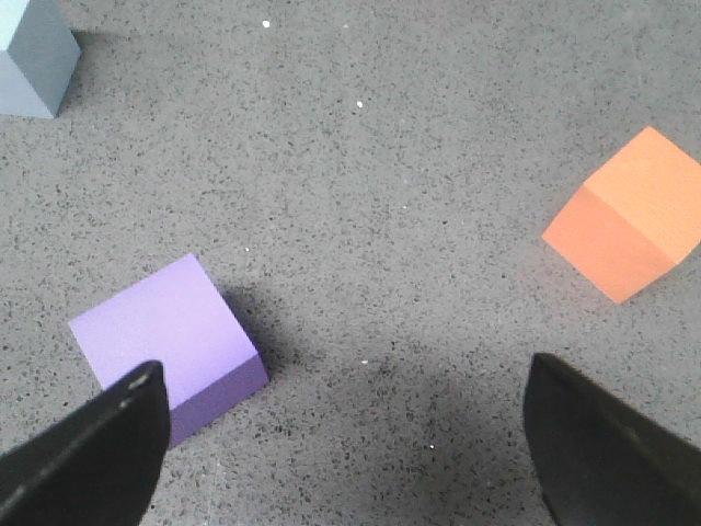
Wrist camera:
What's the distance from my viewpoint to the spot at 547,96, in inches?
15.1 inches
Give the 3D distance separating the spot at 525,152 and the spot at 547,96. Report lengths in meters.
0.053 meters
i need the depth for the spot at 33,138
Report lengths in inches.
13.7 inches
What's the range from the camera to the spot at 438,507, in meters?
0.267 meters
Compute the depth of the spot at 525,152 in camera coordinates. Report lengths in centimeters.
36.1 centimeters
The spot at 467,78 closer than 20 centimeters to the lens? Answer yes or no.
no
